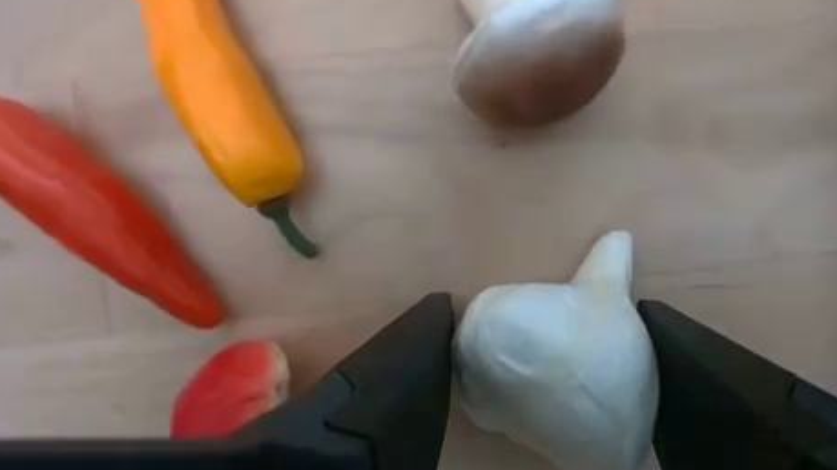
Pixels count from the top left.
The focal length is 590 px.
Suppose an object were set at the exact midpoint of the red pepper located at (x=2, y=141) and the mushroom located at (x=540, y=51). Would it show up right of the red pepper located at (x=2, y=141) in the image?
yes
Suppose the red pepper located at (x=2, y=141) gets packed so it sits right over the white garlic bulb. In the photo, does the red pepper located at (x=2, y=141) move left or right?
right
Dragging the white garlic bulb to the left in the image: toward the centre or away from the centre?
toward the centre
